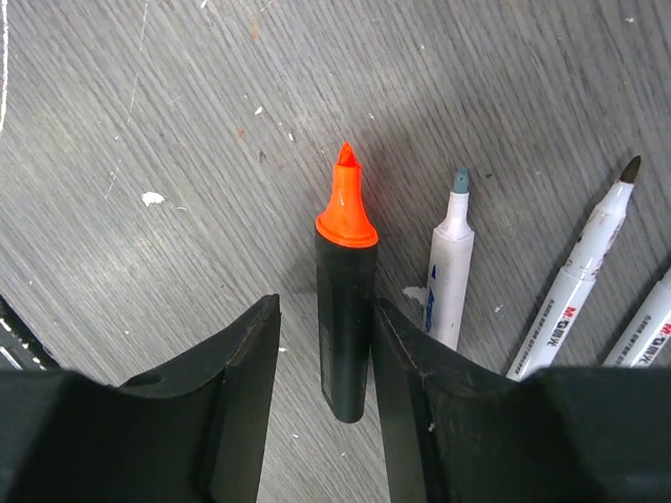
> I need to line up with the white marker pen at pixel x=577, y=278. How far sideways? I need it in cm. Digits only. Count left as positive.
-7.6
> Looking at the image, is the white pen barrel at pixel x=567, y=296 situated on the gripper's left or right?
right
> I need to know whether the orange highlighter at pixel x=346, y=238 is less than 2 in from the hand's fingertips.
yes
